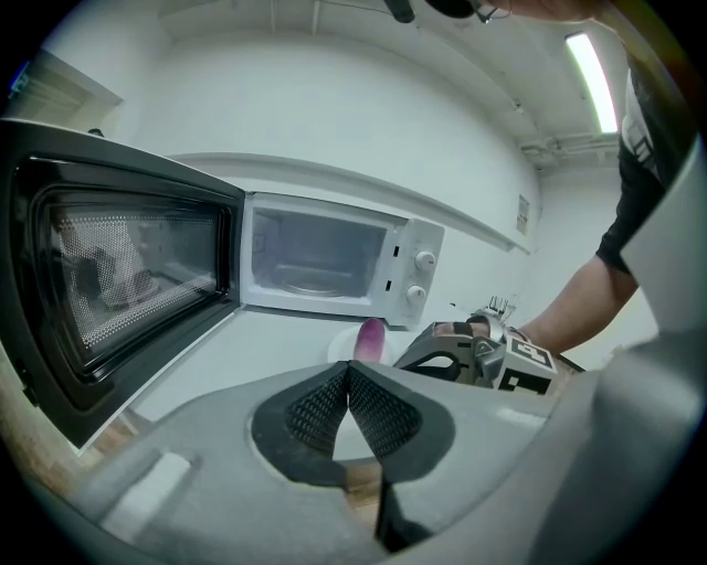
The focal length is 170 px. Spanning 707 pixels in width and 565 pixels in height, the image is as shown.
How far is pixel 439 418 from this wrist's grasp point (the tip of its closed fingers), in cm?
6.8

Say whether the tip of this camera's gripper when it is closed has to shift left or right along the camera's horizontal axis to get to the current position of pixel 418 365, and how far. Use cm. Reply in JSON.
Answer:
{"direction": "right", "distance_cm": 9.2}

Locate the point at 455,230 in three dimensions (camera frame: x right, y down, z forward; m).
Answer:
(1.187, -0.568, 1.681)

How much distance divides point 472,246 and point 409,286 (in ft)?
6.681

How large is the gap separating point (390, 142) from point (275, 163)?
3.233ft

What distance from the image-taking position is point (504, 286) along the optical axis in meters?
2.188

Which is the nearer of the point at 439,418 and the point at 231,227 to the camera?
the point at 439,418

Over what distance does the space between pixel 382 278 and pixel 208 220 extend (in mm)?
356

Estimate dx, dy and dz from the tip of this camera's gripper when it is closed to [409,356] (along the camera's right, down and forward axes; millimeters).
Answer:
(71, 52, 100)

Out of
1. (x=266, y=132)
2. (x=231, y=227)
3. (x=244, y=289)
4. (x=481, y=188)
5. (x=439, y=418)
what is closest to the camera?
(x=439, y=418)

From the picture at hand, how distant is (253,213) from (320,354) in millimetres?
302

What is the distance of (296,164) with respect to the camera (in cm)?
115.9

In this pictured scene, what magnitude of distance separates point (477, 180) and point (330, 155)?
1642 mm

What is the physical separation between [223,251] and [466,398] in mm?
359

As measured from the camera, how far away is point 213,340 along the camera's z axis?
0.227 meters

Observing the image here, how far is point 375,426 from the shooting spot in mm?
72

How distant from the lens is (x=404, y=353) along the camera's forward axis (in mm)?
215

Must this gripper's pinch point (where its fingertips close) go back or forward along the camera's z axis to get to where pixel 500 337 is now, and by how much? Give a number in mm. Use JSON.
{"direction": "forward", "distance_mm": 51}

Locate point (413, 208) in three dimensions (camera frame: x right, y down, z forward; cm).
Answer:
(61.3, -70.8, 151.1)

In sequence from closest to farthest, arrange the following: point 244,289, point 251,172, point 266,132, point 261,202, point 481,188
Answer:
point 261,202 → point 244,289 → point 266,132 → point 251,172 → point 481,188

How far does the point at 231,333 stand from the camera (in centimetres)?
25.8

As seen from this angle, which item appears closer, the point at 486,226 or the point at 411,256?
the point at 411,256

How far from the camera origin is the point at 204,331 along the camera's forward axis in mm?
215

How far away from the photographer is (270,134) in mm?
972

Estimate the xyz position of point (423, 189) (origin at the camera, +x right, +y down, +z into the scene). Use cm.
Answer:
(66.8, -84.0, 136.4)

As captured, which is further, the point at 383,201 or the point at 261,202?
the point at 383,201

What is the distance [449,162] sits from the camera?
4.396 ft
